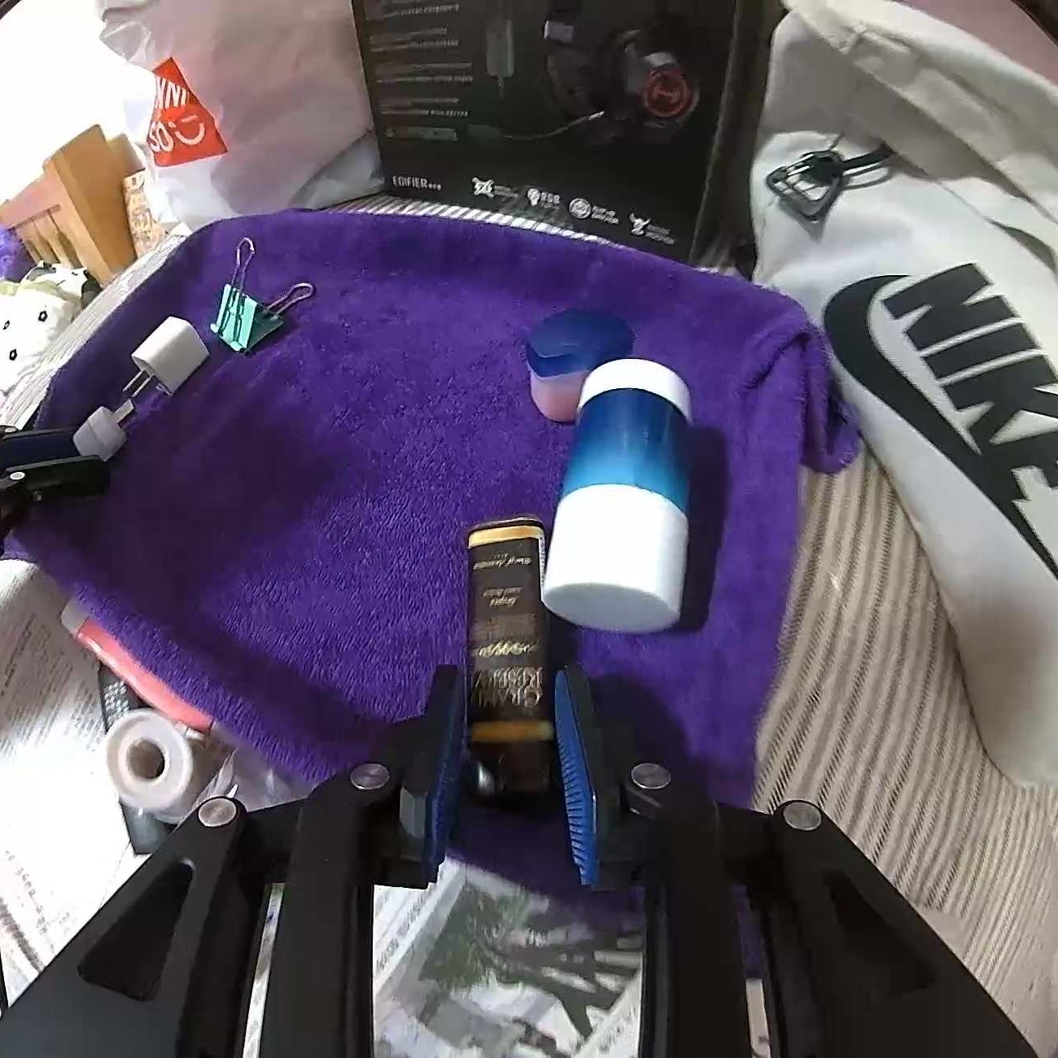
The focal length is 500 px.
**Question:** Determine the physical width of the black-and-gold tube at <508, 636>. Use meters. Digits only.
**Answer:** 0.022

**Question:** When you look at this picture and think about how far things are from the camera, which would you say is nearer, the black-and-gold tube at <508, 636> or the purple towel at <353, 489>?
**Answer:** black-and-gold tube

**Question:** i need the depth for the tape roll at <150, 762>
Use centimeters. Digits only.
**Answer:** 10.1

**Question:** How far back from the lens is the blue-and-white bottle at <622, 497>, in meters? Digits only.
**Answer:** 0.118

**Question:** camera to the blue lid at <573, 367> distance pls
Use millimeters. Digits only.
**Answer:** 148

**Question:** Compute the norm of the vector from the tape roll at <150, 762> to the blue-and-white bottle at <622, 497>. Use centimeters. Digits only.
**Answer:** 14.4

